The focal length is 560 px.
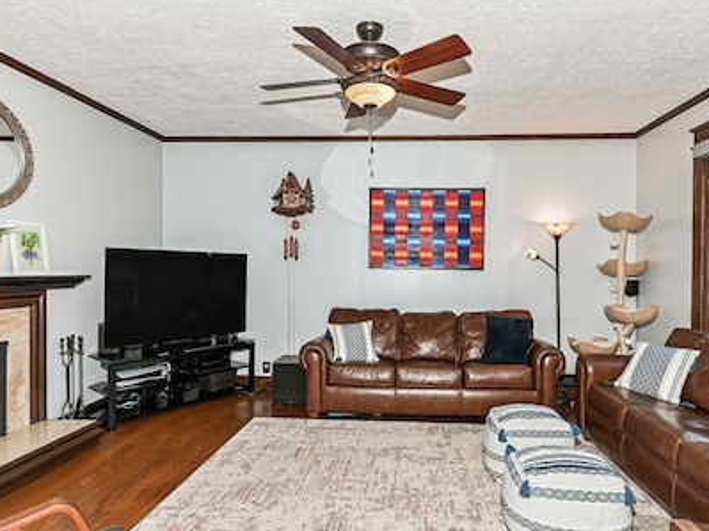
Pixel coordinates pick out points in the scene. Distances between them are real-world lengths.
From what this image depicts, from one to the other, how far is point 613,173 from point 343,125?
2.91 metres

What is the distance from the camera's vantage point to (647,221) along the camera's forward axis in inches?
201

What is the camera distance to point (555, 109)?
4.91 meters

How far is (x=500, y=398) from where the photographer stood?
4.73 metres

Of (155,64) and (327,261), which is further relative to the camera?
(327,261)

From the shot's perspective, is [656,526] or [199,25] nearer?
[656,526]

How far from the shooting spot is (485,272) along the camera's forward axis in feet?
19.7

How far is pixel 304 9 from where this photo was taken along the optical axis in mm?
3053

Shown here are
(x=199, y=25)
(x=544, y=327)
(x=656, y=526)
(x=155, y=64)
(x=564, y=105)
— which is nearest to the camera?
(x=656, y=526)

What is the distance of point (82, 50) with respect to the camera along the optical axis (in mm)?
3782

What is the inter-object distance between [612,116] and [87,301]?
5.02 meters

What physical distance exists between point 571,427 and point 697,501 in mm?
746

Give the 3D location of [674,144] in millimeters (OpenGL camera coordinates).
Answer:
(2945, 1109, -5027)

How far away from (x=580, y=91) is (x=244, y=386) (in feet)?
14.2

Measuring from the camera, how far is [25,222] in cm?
422

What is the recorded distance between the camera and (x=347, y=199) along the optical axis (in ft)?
20.3

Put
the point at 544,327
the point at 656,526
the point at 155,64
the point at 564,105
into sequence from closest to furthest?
the point at 656,526
the point at 155,64
the point at 564,105
the point at 544,327

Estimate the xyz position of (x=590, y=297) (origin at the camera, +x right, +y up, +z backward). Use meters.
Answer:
(2.54, -0.35, -5.89)

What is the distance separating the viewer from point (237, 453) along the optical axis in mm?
3966

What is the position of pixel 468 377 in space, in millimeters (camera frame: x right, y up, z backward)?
(988, -968, -4790)

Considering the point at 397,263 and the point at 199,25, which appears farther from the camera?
the point at 397,263

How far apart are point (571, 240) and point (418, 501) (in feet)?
12.4

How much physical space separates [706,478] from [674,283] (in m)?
2.92
